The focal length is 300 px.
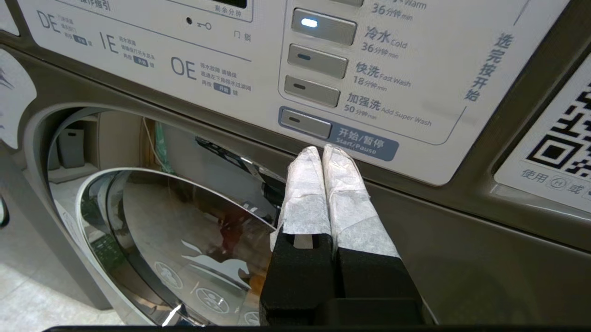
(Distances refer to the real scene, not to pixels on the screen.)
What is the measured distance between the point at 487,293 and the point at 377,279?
0.137 m

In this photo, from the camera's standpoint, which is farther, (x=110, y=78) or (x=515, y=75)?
(x=110, y=78)

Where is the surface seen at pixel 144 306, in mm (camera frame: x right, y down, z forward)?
(-258, 237, 505)

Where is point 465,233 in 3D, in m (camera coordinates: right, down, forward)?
(0.096, 0.038, 0.170)

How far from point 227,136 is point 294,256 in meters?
0.125

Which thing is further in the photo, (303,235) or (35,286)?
(35,286)

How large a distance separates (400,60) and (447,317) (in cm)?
16.9

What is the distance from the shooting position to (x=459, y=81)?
127 millimetres

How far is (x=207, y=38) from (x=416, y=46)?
0.103m

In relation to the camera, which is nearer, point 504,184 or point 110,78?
point 504,184

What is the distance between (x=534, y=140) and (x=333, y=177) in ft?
0.306

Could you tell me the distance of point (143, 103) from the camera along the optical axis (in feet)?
0.671

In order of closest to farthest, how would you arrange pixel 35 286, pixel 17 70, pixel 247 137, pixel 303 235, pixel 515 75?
pixel 303 235 → pixel 515 75 → pixel 247 137 → pixel 17 70 → pixel 35 286

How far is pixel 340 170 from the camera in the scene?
0.121 meters

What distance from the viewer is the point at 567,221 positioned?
0.147 meters

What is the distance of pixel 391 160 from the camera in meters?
0.161

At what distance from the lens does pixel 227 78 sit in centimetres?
16.6

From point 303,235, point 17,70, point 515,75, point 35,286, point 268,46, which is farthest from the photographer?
point 35,286

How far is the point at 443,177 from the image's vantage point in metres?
0.156

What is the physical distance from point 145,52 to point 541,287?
10.49 inches

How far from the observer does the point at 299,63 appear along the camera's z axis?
0.480 ft

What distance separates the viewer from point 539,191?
144 millimetres

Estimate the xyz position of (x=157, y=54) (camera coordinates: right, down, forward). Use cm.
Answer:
(-8.1, -6.5, 17.4)
